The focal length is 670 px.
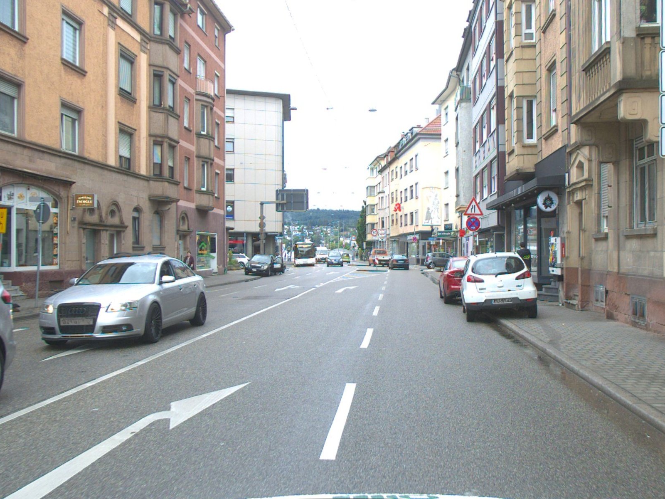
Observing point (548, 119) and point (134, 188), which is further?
point (134, 188)

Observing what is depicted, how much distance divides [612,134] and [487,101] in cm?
2021

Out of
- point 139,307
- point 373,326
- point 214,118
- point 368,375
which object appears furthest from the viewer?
point 214,118

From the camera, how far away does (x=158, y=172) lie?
112 feet

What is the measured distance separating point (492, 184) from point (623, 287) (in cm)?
1914

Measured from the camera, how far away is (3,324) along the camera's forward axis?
6906 mm

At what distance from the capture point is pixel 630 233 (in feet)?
43.4

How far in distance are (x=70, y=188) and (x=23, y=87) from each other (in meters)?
4.20

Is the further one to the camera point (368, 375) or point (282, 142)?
point (282, 142)

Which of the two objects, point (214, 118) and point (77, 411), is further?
point (214, 118)

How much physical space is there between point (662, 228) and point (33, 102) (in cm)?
1952

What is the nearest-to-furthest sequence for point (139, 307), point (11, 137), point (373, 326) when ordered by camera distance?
point (139, 307)
point (373, 326)
point (11, 137)

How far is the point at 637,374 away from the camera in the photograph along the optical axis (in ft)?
26.8

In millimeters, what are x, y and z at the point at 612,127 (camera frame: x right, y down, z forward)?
(5896, -2449, 13939)

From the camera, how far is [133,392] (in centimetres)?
742

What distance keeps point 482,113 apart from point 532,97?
1292 centimetres

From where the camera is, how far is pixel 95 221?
27.1m

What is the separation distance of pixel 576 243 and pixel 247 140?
188 feet

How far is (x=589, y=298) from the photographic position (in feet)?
55.1

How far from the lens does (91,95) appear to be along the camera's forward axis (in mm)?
26695

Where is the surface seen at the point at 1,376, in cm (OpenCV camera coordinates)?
(-336, 123, 692)

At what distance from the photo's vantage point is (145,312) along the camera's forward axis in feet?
36.7

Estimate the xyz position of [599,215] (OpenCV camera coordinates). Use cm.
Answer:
(662, -80, 1641)
